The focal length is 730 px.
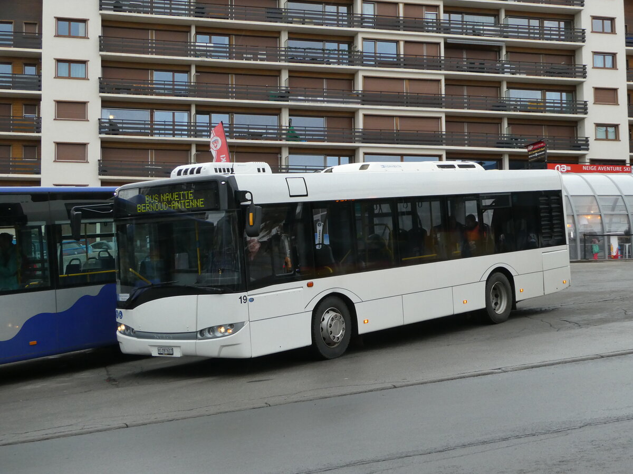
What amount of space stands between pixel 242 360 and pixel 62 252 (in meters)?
3.23

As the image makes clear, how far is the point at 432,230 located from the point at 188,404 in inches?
224

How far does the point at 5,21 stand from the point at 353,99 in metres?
22.8

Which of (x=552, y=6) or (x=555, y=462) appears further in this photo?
(x=552, y=6)

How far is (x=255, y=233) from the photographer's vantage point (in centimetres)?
943

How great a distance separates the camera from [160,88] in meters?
46.2

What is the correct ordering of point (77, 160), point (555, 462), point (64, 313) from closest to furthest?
point (555, 462) → point (64, 313) → point (77, 160)

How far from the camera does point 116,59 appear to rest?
45562 mm

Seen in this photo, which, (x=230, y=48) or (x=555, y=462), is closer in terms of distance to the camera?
(x=555, y=462)

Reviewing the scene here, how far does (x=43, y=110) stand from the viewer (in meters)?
43.9

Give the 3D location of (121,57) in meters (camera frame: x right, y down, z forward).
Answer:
(-12.07, -11.16, 45.22)

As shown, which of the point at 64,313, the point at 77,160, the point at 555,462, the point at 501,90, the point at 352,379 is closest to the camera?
the point at 555,462

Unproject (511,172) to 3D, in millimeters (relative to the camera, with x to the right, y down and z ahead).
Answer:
(3832, -1267, 14312)

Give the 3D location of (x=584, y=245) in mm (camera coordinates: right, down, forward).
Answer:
(12631, 385, 34375)

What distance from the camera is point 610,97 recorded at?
5559 centimetres

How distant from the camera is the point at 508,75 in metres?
52.8

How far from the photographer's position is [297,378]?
31.3 ft

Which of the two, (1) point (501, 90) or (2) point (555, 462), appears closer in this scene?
(2) point (555, 462)

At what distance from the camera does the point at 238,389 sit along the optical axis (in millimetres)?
9094

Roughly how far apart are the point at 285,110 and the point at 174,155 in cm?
791

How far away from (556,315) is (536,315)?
1.27 ft

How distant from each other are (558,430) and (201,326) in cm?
502

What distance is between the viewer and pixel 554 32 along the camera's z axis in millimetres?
54156
